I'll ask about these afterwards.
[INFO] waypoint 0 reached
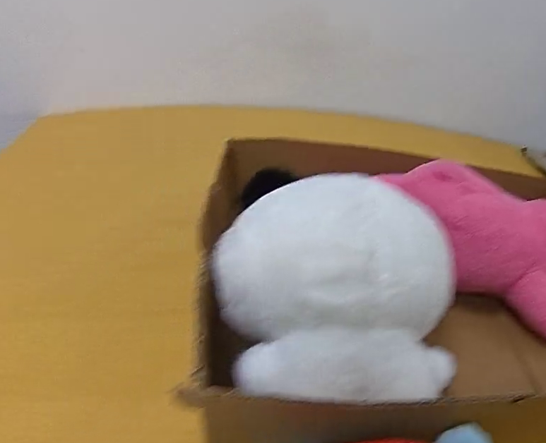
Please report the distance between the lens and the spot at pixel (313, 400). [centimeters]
19.7
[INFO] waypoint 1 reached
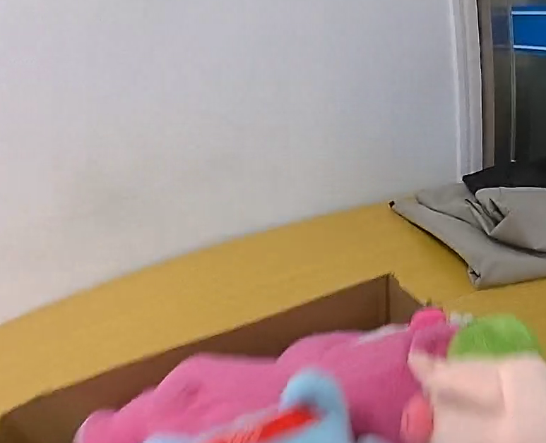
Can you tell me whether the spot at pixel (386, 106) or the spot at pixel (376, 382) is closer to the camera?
spot at pixel (376, 382)
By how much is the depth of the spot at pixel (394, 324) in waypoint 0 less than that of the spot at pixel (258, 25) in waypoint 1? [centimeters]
49.8
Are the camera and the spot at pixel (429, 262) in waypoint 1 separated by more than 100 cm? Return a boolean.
false
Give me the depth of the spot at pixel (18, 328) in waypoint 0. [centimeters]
33.4
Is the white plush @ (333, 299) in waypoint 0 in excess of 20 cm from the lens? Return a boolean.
true
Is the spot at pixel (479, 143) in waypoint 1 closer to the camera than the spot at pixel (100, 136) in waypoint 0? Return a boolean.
false
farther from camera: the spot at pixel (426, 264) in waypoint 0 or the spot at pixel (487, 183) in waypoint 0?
spot at pixel (487, 183) in waypoint 0
